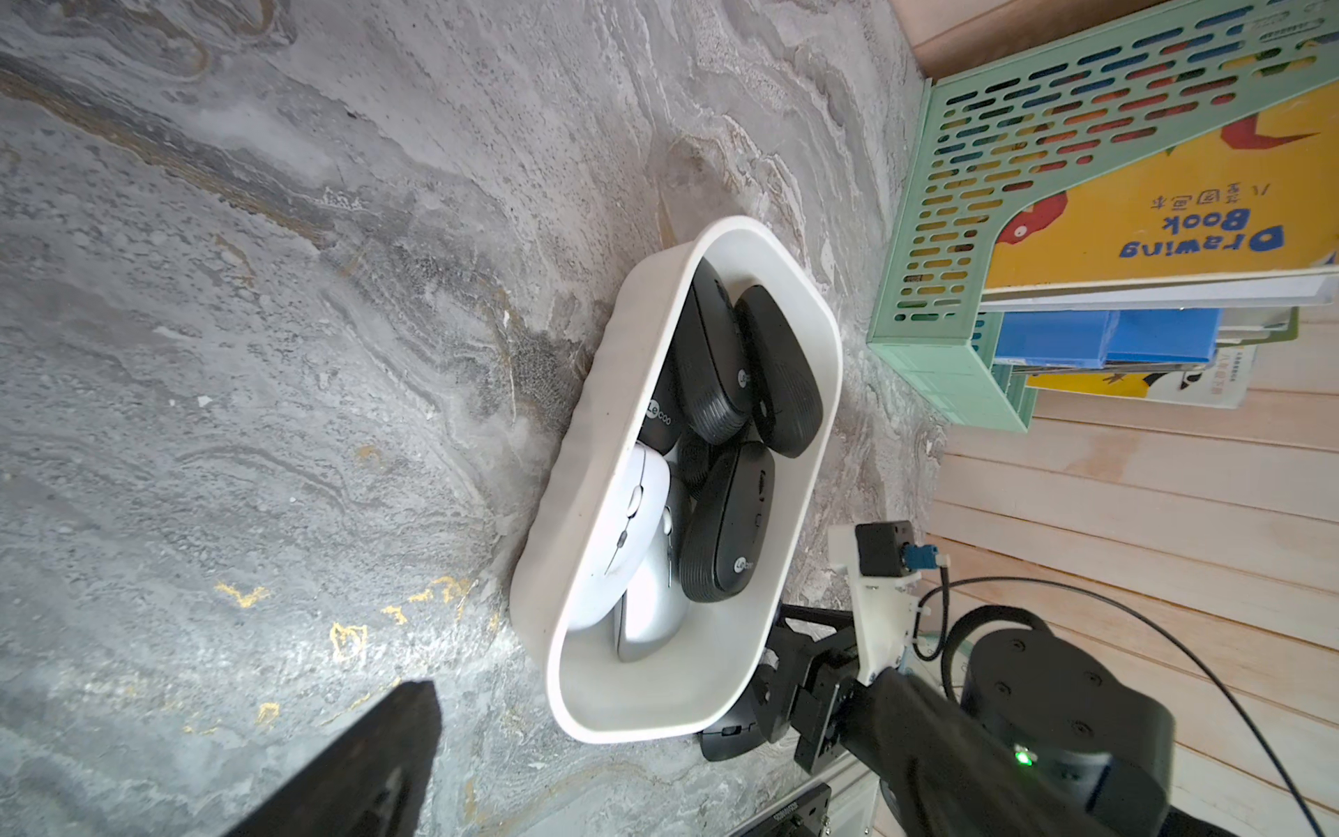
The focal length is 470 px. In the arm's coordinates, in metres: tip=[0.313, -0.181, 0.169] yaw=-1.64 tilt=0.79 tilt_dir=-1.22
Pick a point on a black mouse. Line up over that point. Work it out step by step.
Black mouse: at (727, 524)
Where the gripper would land: (420, 503)
Offset right in the image ≈ 0.142 m
Offset up in the image ≈ -0.031 m
Image right, in the arm's axes = (cos(yaw), sin(yaw)) = (cos(-1.64), sin(-1.64)) = (-0.069, -0.998)
Image up, in the arm's axes = (-sin(yaw), cos(yaw)) = (0.998, -0.069)
Move = offset right × image right + offset up × image up = 0.142 × (-0.069, -0.998) + (-0.031) × (0.998, -0.069) = (-0.041, -0.140) m
Goal = tip + move = (0.313, -0.181) + (-0.041, -0.140) = (0.272, -0.321) m
Length of the move = √((-0.041)² + (-0.140)²) = 0.146 m
Lined up before the move (within 0.02 m)? 0.146 ≥ 0.02, so no
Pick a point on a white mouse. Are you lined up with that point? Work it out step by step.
White mouse: at (634, 507)
Where the gripper would land: (420, 503)
Offset right in the image ≈ 0.082 m
Offset up in the image ≈ -0.008 m
Image right, in the arm's axes = (cos(yaw), sin(yaw)) = (cos(-1.64), sin(-1.64)) = (-0.069, -0.998)
Image up, in the arm's axes = (-sin(yaw), cos(yaw)) = (0.998, -0.069)
Move = offset right × image right + offset up × image up = 0.082 × (-0.069, -0.998) + (-0.008) × (0.998, -0.069) = (-0.014, -0.081) m
Goal = tip + move = (0.313, -0.181) + (-0.014, -0.081) = (0.299, -0.262) m
Length of the move = √((-0.014)² + (-0.081)²) = 0.082 m
Lined up (within 0.02 m)? 0.082 ≥ 0.02, so no
